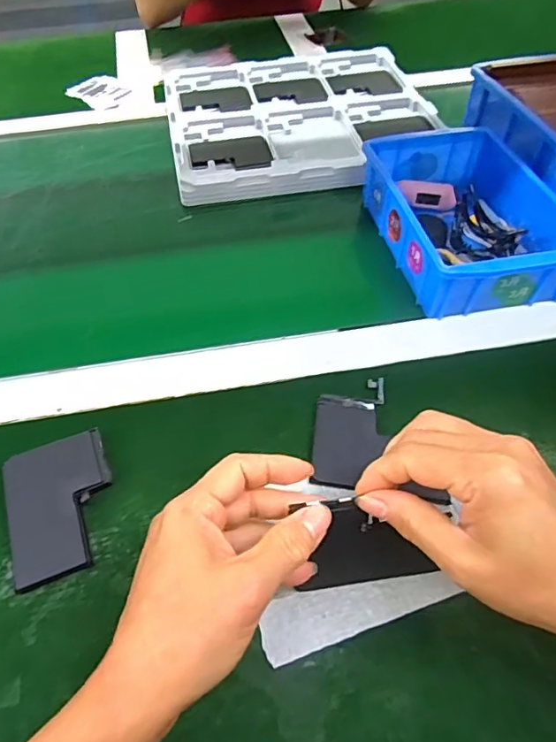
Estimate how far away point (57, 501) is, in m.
0.327
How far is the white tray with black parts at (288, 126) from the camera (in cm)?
63.8
